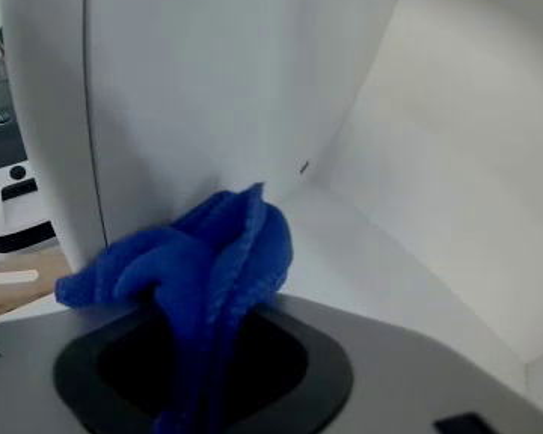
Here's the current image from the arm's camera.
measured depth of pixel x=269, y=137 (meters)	0.128
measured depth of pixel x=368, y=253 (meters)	0.234
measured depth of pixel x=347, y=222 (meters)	0.254
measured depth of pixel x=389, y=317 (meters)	0.201
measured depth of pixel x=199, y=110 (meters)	0.074
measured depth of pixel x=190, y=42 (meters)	0.052
